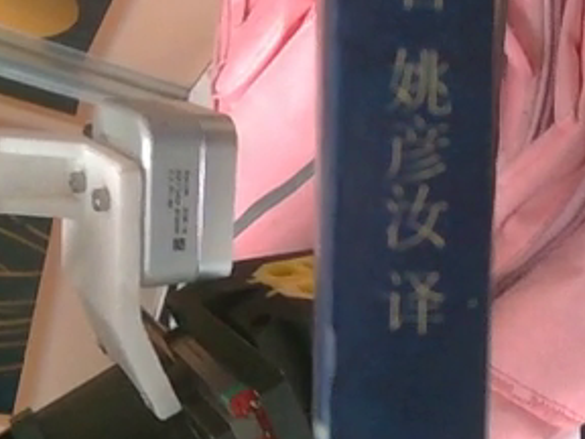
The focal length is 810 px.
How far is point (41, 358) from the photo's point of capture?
0.866 m

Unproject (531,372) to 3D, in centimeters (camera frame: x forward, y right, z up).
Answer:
(24.7, 7.6, -4.9)

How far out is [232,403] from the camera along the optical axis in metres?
0.197

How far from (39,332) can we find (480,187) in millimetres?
879

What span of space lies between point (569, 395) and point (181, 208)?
0.449 feet

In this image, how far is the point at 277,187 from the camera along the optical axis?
1.302 ft

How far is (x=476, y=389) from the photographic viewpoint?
5.0cm

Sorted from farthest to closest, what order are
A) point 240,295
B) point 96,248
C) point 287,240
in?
1. point 287,240
2. point 240,295
3. point 96,248

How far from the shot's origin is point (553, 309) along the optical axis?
0.245 m

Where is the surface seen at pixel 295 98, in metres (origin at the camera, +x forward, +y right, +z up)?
(0.400, 0.002, 0.059)

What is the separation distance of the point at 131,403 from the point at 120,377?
0.012 meters

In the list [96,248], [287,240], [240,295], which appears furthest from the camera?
[287,240]

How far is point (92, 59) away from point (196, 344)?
80.2cm

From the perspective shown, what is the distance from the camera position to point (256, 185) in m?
0.418

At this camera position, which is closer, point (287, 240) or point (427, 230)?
point (427, 230)

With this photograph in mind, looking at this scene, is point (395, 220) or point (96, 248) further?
point (96, 248)

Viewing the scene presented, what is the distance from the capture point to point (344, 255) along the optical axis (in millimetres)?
50

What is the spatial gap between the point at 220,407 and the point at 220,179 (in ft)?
0.185

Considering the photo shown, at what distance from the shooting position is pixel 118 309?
0.199 m

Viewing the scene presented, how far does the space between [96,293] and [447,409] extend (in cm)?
16.6

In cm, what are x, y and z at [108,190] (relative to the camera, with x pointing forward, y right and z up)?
(19.5, -4.3, 0.7)

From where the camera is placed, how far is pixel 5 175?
207 mm
